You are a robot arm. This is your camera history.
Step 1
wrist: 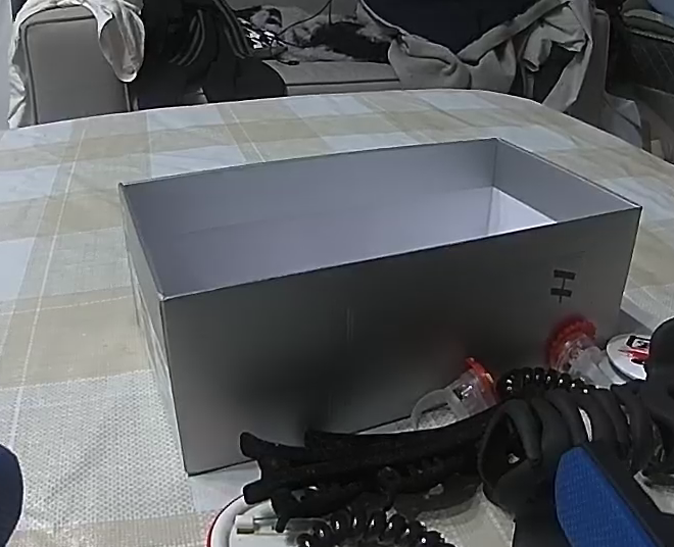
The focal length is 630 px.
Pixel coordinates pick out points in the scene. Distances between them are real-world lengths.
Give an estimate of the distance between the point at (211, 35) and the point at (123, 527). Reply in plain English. Straight-line distance, the point at (211, 35) to the point at (123, 527): 122.6 centimeters.
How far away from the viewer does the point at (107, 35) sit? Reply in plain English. Looking through the camera, the point at (107, 35) is about 97.7 centimeters away.
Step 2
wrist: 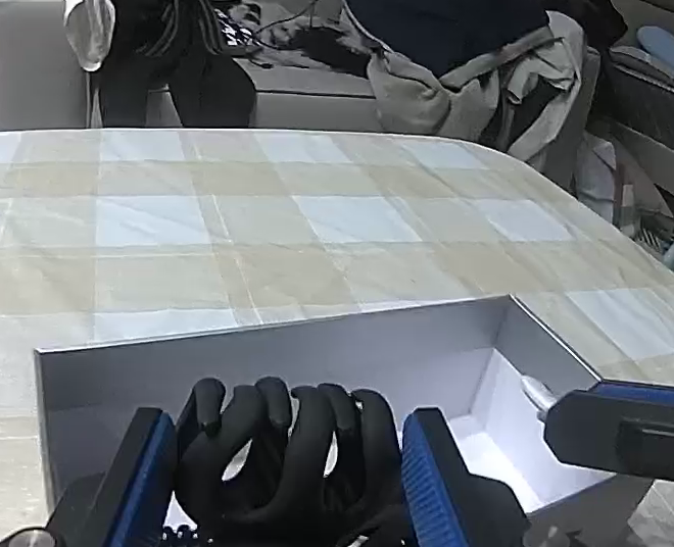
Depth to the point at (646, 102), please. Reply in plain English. The point at (646, 102) has a depth from the camera of 183.4 centimeters.
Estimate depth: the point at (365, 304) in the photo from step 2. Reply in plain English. The distance from the camera to the point at (365, 304) in the photo from step 2 is 34.8 centimeters.
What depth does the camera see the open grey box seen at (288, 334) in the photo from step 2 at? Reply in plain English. As far as I can tell, the open grey box seen at (288, 334) in the photo from step 2 is 20.6 centimeters from the camera.
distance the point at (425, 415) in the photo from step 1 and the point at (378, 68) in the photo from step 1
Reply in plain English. distance from the point at (425, 415) in the photo from step 1 to the point at (378, 68) in the photo from step 1 is roughly 117.7 centimeters
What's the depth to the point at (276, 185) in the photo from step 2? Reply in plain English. Looking through the camera, the point at (276, 185) in the photo from step 2 is about 47.9 centimeters away.
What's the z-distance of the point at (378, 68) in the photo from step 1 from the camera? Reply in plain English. Along the camera's viewing axis, the point at (378, 68) in the photo from step 1 is 128.0 centimeters out.
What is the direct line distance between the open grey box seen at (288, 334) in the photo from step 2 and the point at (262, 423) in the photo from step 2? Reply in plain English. The open grey box seen at (288, 334) in the photo from step 2 and the point at (262, 423) in the photo from step 2 sit about 9.3 centimeters from each other.
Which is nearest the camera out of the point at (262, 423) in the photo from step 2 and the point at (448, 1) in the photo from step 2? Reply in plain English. Of the point at (262, 423) in the photo from step 2 and the point at (448, 1) in the photo from step 2, the lower depth value goes to the point at (262, 423) in the photo from step 2.
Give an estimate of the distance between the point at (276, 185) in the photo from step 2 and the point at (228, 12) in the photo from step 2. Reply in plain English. Straight-line distance, the point at (276, 185) in the photo from step 2 to the point at (228, 12) in the photo from step 2: 100.2 centimeters.
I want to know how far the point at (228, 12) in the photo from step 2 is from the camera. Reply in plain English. The estimated depth of the point at (228, 12) in the photo from step 2 from the camera is 131.4 centimeters.
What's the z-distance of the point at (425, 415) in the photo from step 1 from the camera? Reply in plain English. The distance from the camera to the point at (425, 415) in the photo from step 1 is 20.7 centimeters.
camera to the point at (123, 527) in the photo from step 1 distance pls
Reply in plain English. The estimated depth of the point at (123, 527) in the photo from step 1 from the camera is 16.3 centimeters.
